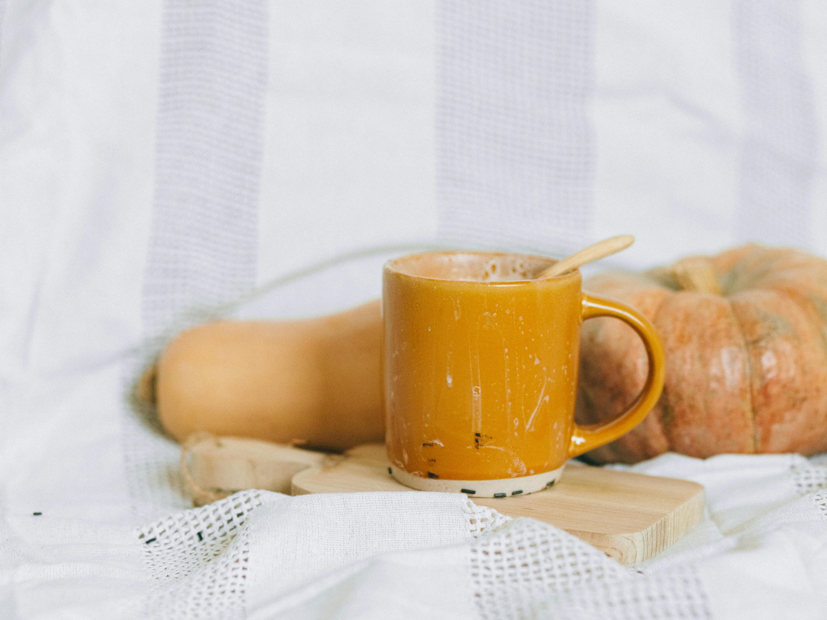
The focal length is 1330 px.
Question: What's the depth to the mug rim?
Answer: 55.8 centimetres

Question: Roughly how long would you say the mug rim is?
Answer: 8.6 centimetres

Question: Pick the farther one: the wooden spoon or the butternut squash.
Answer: the butternut squash

